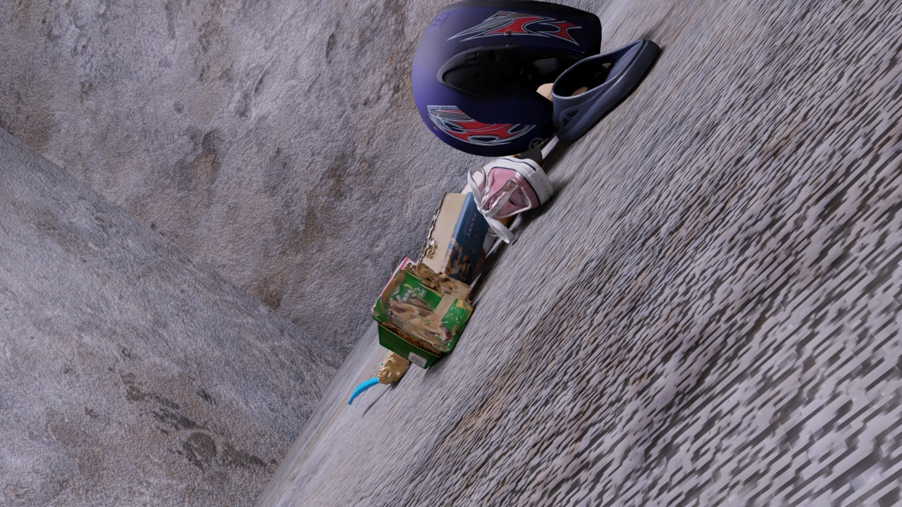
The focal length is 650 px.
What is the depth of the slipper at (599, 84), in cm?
93.7
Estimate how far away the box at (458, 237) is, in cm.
100.2
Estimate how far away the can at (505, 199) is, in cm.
111.7
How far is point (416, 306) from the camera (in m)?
0.85
